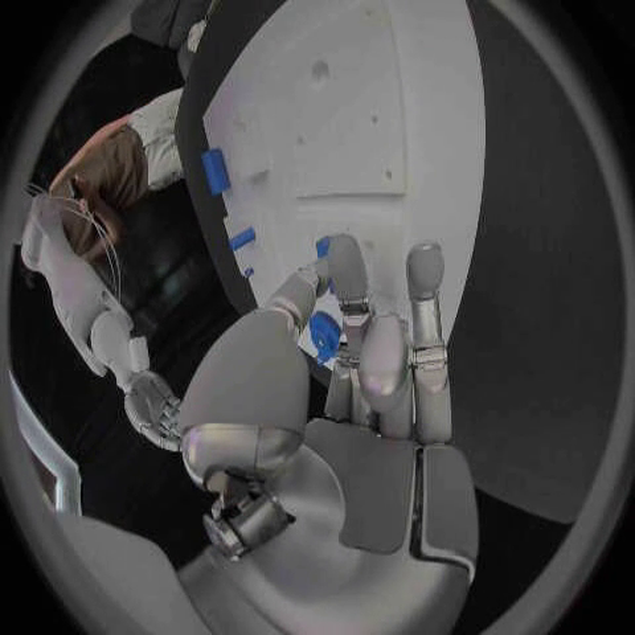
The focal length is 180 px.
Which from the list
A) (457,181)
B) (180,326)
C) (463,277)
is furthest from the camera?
(180,326)

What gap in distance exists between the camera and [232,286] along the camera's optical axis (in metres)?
0.559

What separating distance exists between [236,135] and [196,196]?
1.374 ft

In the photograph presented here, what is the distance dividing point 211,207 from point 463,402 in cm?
58.5

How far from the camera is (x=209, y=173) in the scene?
22.2 centimetres

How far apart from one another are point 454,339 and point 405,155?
0.126 meters

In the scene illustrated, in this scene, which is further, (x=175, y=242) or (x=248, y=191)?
(x=175, y=242)

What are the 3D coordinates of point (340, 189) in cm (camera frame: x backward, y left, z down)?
(-12.9, -1.6, -8.1)

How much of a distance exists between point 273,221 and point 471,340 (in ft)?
0.790

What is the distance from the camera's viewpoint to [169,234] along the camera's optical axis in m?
0.741

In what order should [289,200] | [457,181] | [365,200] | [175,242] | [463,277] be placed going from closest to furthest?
[457,181], [463,277], [365,200], [289,200], [175,242]

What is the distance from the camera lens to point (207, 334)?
1111 millimetres

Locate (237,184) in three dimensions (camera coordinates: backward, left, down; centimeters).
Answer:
(-23.7, 13.0, -16.7)

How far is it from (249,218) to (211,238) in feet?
1.244

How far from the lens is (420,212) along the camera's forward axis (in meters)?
0.104

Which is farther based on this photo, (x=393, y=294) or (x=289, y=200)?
(x=289, y=200)

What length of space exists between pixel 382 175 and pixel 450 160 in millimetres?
45

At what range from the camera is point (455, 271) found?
105 millimetres

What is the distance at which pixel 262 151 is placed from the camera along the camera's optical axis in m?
0.163

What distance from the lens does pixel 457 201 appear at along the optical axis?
84 millimetres

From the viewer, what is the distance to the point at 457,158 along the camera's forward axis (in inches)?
2.81

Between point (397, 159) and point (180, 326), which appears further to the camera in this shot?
point (180, 326)

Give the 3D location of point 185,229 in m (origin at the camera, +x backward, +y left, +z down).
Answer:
(-0.784, 0.738, -0.387)
